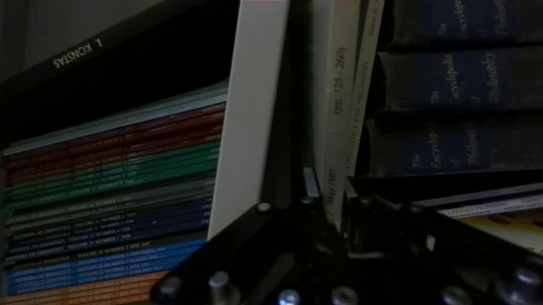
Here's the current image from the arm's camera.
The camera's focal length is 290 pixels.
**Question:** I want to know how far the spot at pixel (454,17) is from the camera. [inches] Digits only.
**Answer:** 8

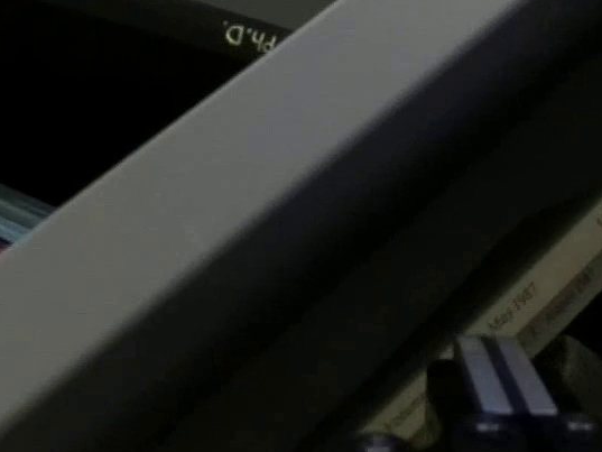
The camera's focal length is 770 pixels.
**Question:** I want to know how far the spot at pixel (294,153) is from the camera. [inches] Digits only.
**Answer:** 6

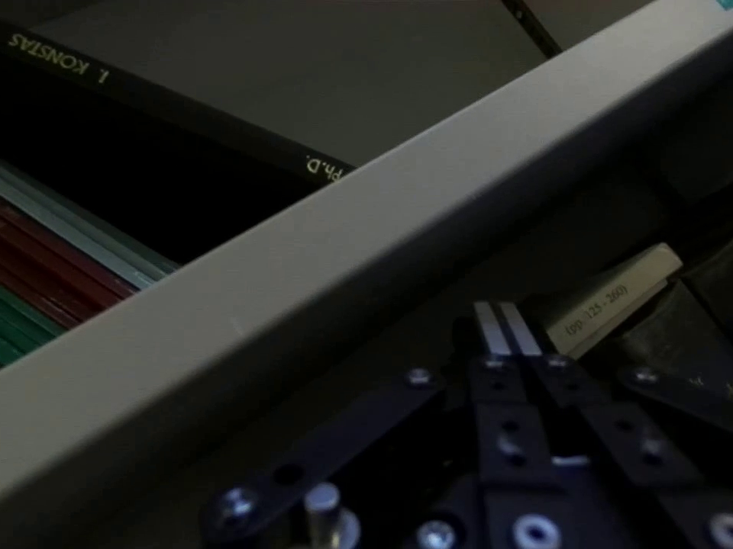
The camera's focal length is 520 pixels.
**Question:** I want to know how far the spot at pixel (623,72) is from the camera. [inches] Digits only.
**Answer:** 6

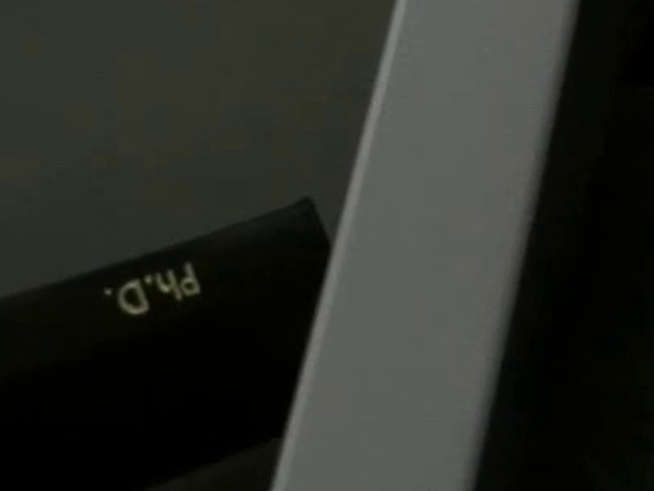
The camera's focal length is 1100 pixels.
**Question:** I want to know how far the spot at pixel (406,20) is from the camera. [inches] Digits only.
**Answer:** 6

